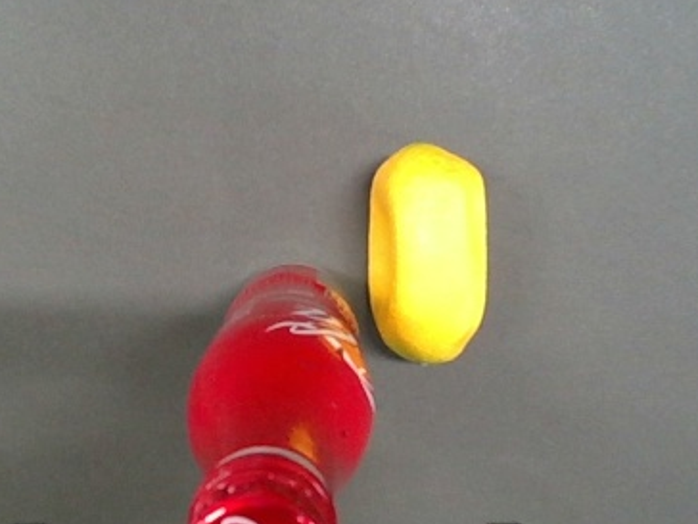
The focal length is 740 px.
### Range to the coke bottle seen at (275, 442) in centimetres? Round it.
15 centimetres

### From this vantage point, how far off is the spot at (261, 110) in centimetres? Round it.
30 centimetres

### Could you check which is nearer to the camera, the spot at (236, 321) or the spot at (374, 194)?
The spot at (236, 321)

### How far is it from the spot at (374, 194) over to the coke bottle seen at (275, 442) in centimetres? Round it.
15 centimetres

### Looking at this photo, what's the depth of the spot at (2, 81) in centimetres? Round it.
29 centimetres

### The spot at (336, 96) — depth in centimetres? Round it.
30 centimetres

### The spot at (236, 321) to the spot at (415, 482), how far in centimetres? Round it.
14 centimetres

